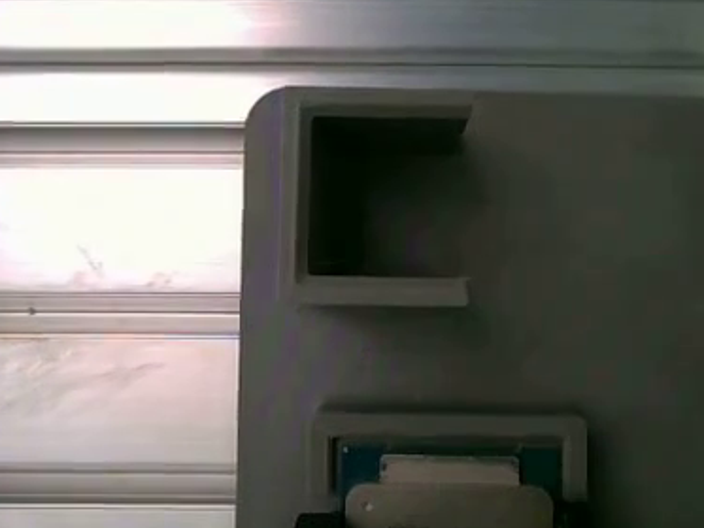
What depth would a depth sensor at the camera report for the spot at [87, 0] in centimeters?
Roughly 18 cm.
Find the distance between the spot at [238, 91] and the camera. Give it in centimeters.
Roughly 18 cm.
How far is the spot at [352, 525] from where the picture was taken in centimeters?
Roughly 15 cm.
